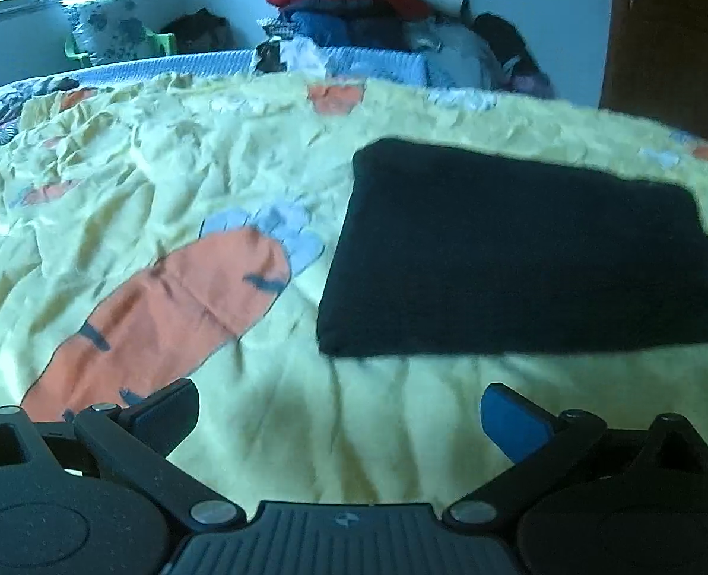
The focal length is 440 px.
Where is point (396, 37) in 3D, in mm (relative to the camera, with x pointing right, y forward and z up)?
(182, 1648, 1046)

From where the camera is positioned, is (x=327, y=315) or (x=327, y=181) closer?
(x=327, y=315)

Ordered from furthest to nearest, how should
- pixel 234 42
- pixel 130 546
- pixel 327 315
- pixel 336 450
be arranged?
1. pixel 234 42
2. pixel 327 315
3. pixel 336 450
4. pixel 130 546

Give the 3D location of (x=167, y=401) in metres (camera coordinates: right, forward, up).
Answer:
(-0.053, 0.115, -0.032)

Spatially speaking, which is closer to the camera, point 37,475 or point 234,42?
point 37,475

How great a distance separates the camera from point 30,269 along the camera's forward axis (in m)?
0.244

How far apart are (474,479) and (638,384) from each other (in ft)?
0.331

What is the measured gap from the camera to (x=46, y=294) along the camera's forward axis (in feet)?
0.724

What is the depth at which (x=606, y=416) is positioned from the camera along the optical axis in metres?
0.165

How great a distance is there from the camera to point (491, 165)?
31.5 cm

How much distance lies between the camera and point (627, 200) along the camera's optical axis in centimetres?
27.3

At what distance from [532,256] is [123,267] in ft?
0.800

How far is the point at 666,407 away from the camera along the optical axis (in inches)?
6.49

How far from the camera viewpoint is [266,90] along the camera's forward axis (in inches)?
24.08

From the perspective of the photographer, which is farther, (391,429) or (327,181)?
(327,181)

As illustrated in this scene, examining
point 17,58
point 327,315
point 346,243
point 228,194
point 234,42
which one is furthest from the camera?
point 234,42

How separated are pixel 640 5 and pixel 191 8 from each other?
8.829ft

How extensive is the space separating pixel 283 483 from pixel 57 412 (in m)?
0.108

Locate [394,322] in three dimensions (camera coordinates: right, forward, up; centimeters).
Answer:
(1.7, 19.2, -1.5)

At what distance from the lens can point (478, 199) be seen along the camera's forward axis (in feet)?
0.915

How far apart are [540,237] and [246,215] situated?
190 mm

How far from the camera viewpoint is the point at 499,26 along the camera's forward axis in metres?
1.912

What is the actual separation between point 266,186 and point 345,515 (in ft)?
1.016
